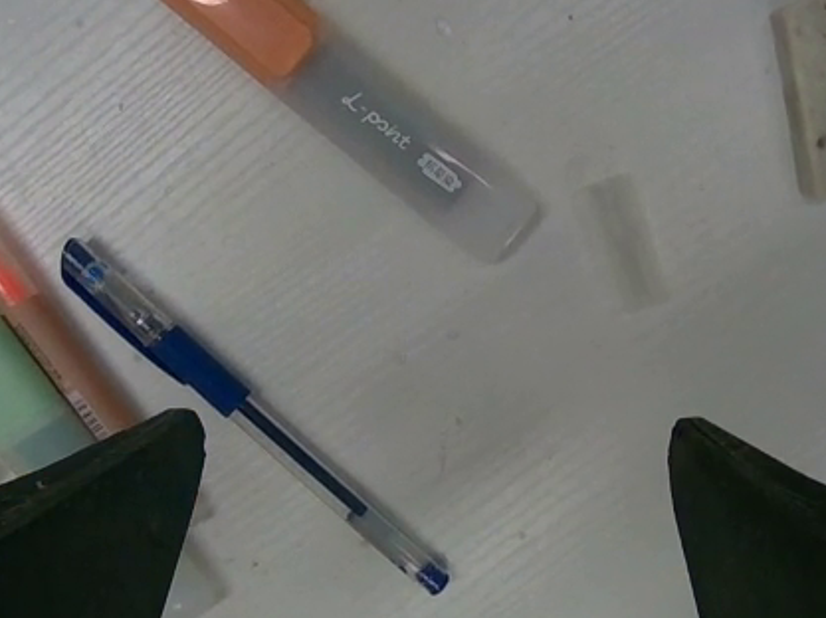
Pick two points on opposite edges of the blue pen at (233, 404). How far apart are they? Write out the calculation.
Real size ≈ 14.7 cm
Opposite edges: (63, 253), (441, 589)
Size in pixels = √((441 − 63)² + (589 − 253)²) = 506 px
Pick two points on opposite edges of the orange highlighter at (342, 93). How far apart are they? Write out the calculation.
Real size ≈ 2.4 cm
Opposite edges: (314, 128), (369, 62)
Size in pixels = √((369 − 314)² + (128 − 62)²) = 86 px
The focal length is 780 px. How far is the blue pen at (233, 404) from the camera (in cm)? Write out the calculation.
Distance = focal length × real size ÷ size in pixels = 780 × 14.7 ÷ 506 = 22.7 cm
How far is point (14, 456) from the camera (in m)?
0.217
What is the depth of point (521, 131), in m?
0.218
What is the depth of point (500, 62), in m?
0.215
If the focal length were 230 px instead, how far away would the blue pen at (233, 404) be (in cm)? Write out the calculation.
Distance = focal length × real size ÷ size in pixels = 230 × 14.7 ÷ 506 = 6.7 cm
